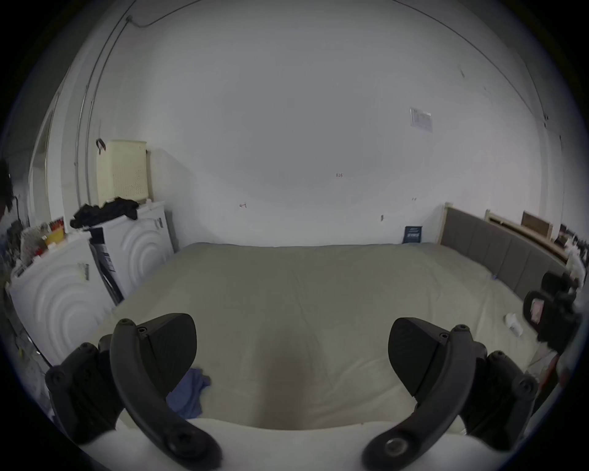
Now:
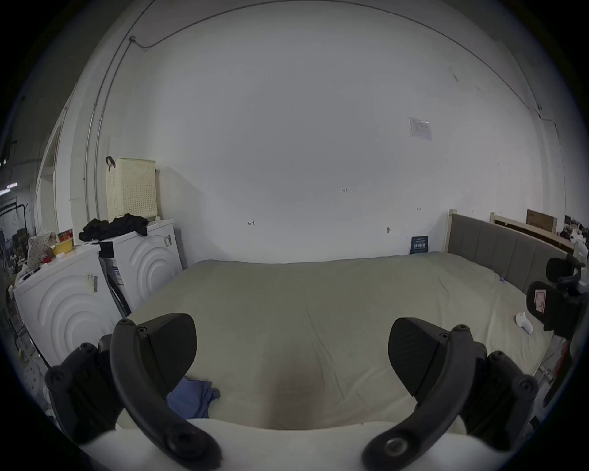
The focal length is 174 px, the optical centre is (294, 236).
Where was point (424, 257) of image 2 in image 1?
[417, 248]
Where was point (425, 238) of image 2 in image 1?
[419, 229]
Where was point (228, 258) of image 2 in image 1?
[219, 241]
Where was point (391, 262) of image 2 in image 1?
[383, 250]
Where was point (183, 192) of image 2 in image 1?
[174, 174]
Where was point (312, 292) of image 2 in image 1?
[303, 278]
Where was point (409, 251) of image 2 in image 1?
[402, 240]
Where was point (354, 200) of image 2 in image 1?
[350, 186]
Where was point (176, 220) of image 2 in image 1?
[167, 202]
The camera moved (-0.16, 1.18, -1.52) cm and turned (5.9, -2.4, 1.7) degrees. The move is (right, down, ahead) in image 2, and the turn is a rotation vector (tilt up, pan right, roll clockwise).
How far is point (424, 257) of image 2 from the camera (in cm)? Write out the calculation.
Match in image 1: (417, 248)
Lens distortion: too large to triangulate
Estimated depth ~ 101.2 cm
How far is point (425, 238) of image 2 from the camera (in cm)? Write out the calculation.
Match in image 1: (419, 229)
Lens distortion: too large to triangulate
Estimated depth ~ 113.5 cm
